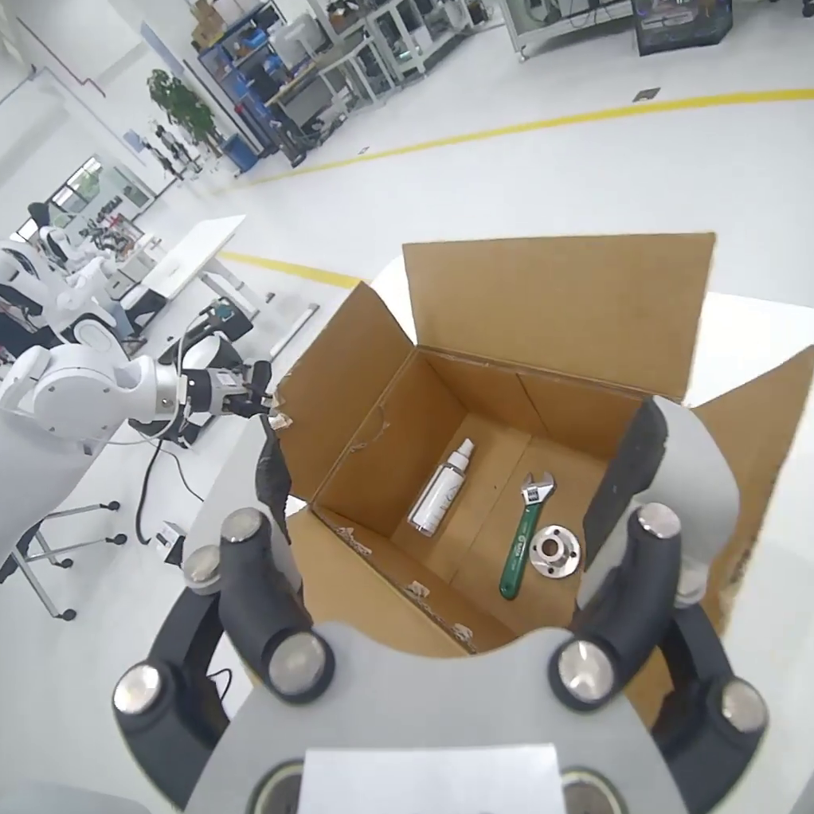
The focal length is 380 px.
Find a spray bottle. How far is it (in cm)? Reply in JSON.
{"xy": [440, 489], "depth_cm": 50.5}
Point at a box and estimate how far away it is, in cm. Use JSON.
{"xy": [551, 311], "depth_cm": 31.8}
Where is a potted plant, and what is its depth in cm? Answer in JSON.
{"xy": [183, 102], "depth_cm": 442.6}
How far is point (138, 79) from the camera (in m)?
4.54
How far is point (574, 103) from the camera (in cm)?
221.4
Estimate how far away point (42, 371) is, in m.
0.36
